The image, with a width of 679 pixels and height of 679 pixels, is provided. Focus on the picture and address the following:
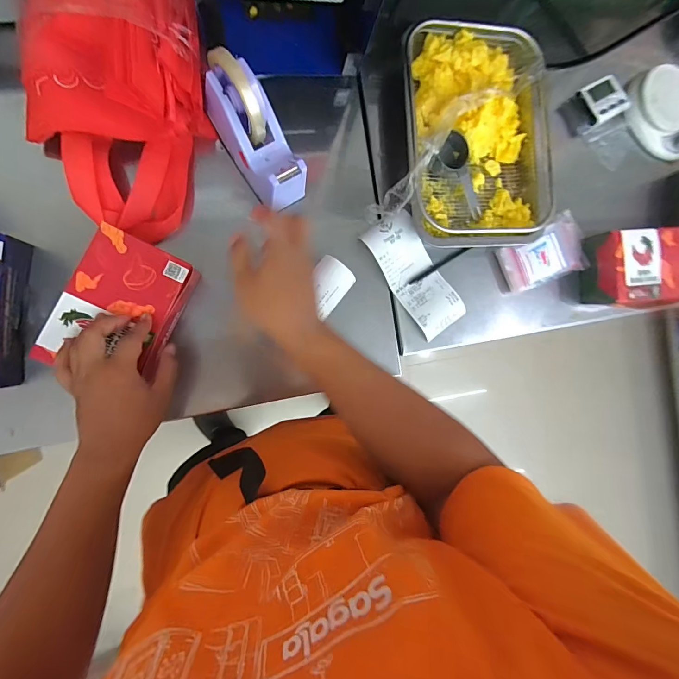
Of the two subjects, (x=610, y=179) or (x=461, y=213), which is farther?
(x=610, y=179)

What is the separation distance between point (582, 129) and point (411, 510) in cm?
68.0

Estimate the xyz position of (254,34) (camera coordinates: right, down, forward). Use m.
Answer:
(-0.123, -0.445, 0.527)

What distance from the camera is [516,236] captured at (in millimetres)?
543

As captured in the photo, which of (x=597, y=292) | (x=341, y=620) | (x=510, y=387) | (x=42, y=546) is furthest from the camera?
(x=510, y=387)

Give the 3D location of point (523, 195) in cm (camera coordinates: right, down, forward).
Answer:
(28.7, -22.6, 56.5)

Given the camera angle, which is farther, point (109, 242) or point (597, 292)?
point (597, 292)

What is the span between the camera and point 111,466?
35.6 centimetres

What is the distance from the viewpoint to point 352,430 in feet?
1.255

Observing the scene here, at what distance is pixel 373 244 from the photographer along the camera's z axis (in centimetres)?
52.1

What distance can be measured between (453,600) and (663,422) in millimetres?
2074

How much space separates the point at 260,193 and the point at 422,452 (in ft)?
1.305

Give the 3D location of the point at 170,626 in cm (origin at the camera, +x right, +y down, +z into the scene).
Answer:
(-11.3, 19.2, 24.1)

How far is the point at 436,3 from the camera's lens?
60.8 centimetres

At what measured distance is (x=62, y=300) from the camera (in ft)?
1.321

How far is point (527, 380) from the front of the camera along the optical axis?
211.6 centimetres

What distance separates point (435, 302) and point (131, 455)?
43.8cm

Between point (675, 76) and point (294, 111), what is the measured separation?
2.102 feet

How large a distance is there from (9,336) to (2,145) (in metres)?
0.327

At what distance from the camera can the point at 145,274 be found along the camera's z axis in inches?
16.60

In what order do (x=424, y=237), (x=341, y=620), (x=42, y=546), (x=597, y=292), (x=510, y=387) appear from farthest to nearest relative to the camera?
(x=510, y=387) > (x=597, y=292) > (x=424, y=237) > (x=42, y=546) > (x=341, y=620)

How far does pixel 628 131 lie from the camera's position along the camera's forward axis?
0.616m

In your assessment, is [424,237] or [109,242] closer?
[109,242]
